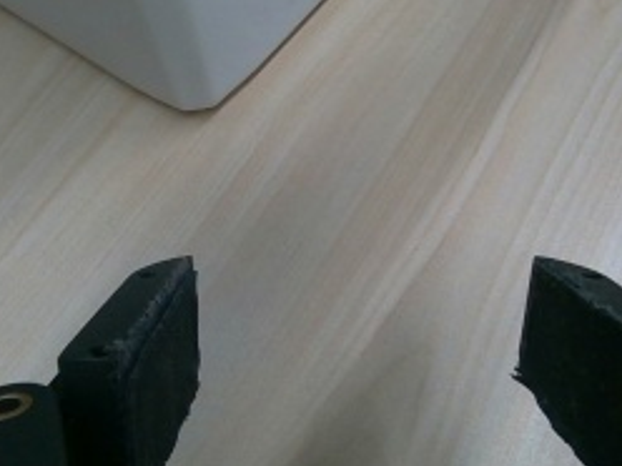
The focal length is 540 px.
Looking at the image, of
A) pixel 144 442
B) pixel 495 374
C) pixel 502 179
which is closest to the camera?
pixel 144 442

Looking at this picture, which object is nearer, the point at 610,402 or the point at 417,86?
the point at 610,402

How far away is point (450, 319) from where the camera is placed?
0.155 m

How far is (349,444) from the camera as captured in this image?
14.1 cm

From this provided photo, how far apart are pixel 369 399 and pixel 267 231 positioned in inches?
2.28

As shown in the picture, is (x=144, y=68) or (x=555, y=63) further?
(x=555, y=63)

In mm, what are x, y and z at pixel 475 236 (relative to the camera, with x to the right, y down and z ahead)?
(50, 1, 165)

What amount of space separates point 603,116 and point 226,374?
0.148 m

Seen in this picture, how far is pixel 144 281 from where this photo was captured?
90 mm

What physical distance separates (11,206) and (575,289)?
0.528ft

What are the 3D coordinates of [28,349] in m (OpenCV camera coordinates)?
(-0.080, 0.033, 0.152)

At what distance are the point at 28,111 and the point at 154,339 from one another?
14.1cm

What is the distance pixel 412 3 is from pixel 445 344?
0.412ft

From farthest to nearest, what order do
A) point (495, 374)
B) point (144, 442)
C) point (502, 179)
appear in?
point (502, 179), point (495, 374), point (144, 442)

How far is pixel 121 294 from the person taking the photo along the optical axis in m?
0.086

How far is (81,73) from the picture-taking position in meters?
0.190

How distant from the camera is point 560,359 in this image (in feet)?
0.288

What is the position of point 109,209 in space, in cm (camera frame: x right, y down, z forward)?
(-6.3, -0.7, 16.9)

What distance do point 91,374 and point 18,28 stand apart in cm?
17.8

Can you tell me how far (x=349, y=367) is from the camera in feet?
0.491

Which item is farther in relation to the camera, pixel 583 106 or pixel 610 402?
pixel 583 106

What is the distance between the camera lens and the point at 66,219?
0.168 metres

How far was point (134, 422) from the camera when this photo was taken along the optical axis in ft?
0.224
